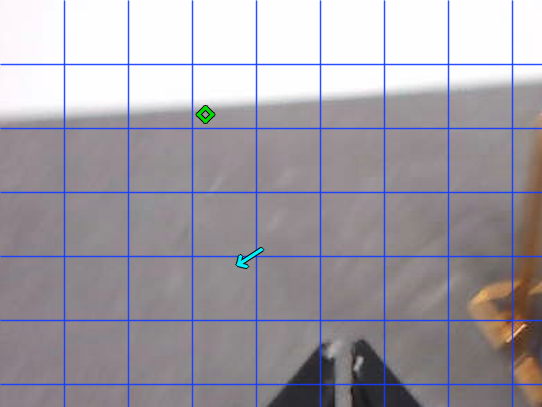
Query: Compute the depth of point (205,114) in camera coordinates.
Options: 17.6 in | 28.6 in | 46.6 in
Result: 28.6 in
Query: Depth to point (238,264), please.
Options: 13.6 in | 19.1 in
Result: 19.1 in
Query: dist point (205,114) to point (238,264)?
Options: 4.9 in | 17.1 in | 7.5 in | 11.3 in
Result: 11.3 in
